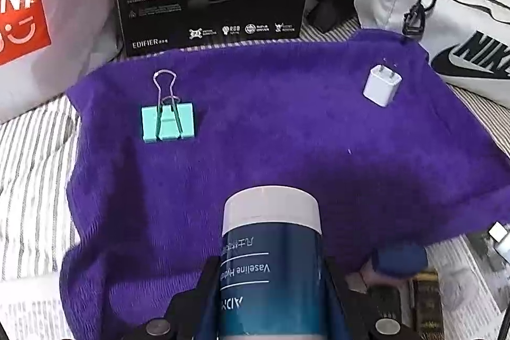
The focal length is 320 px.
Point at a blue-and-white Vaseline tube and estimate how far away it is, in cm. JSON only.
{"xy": [272, 320], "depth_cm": 8.5}
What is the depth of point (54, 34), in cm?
20.6
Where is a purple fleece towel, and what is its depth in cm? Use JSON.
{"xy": [281, 112], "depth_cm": 27.7}
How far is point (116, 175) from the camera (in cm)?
19.7
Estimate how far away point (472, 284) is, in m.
0.201
